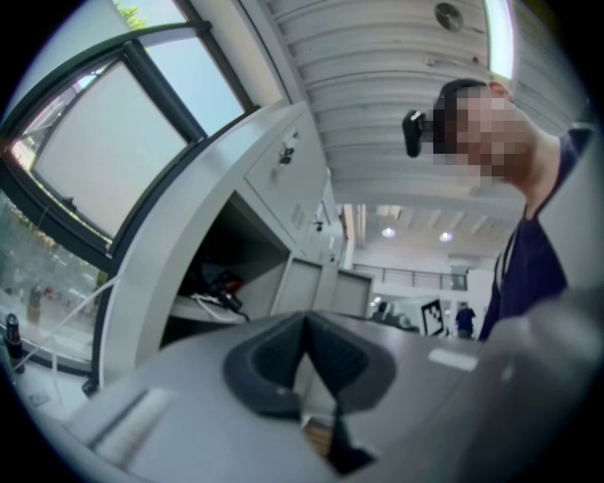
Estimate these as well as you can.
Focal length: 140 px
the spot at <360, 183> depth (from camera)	1.7 m
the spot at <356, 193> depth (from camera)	1.7 m
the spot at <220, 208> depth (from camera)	0.2 m
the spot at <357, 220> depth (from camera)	5.2 m
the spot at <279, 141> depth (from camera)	0.3 m
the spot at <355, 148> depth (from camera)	1.4 m
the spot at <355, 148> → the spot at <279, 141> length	1.5 m
